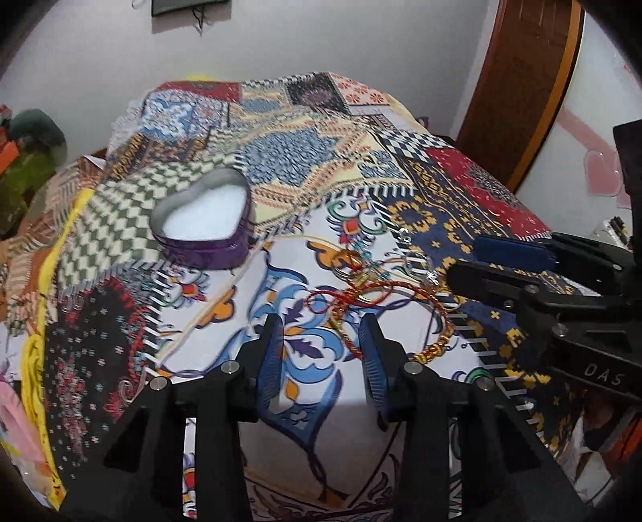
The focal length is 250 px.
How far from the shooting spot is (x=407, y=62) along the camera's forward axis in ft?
3.95

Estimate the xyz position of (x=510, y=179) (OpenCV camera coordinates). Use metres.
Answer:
(0.973, -0.406, 0.944)

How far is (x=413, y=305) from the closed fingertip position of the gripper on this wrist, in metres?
0.06

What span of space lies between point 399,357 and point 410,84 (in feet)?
6.25

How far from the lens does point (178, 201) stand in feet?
0.67

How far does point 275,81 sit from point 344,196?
0.68m

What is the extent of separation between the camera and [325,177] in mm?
240

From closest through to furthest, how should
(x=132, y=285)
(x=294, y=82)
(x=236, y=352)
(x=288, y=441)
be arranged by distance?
(x=288, y=441) < (x=236, y=352) < (x=132, y=285) < (x=294, y=82)

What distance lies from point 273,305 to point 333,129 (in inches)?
10.53

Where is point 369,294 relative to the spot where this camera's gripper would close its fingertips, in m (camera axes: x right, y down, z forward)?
(0.029, -0.014, 0.013)

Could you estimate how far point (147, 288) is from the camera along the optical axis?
0.547 ft

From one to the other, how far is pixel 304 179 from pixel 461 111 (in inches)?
86.79

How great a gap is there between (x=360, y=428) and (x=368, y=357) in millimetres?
33

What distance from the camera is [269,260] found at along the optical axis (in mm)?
178

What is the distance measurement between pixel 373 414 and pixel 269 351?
5.3 centimetres

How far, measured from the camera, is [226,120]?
435 mm

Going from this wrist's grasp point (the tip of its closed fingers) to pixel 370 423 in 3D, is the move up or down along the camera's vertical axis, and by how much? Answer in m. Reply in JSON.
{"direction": "down", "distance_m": 0.036}

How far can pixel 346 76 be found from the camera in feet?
3.98

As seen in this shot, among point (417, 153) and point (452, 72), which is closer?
point (417, 153)

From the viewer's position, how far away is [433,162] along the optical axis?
0.30 m

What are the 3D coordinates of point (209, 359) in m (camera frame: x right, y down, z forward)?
(-0.071, 0.064, 0.136)

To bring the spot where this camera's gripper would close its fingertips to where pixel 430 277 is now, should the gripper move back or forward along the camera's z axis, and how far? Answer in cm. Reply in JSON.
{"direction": "forward", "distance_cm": 2.2}

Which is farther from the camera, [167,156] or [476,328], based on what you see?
[167,156]

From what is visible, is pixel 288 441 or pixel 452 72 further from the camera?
pixel 452 72

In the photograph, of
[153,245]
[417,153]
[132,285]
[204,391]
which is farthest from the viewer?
[417,153]

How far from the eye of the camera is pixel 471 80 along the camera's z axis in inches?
53.45

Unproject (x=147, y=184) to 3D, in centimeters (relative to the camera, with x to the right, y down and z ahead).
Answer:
(-21.2, -9.0, 23.5)
